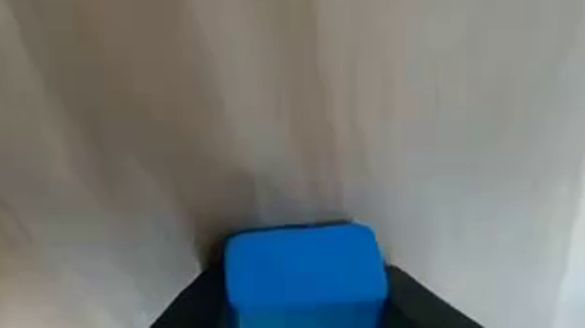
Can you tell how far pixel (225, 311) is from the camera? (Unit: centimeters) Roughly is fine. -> Looks like 9 cm.
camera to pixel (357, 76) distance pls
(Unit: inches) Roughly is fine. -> About 3 in from the camera.
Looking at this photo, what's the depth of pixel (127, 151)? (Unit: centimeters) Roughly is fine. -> Estimated at 8 cm.
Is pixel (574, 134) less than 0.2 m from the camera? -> yep
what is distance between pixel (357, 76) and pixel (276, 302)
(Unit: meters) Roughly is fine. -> My estimate is 0.03 m.
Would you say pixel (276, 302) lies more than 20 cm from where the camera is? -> nope
